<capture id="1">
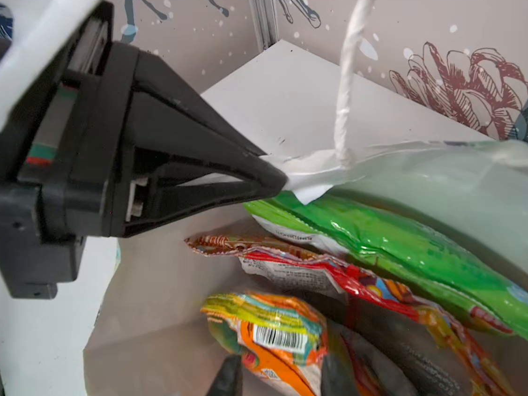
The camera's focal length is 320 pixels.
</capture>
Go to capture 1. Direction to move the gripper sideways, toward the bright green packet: right.
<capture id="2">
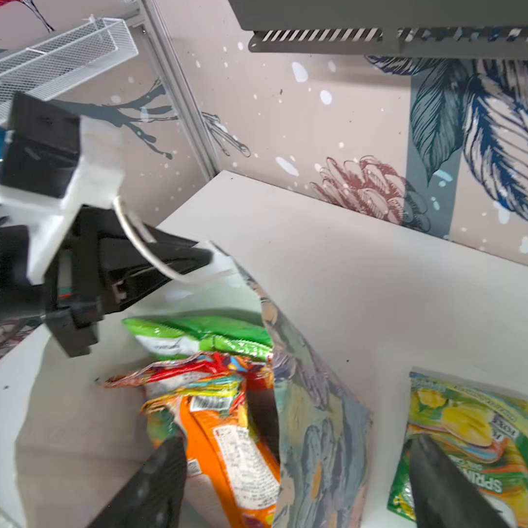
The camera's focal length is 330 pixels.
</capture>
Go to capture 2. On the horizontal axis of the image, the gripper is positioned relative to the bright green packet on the right.
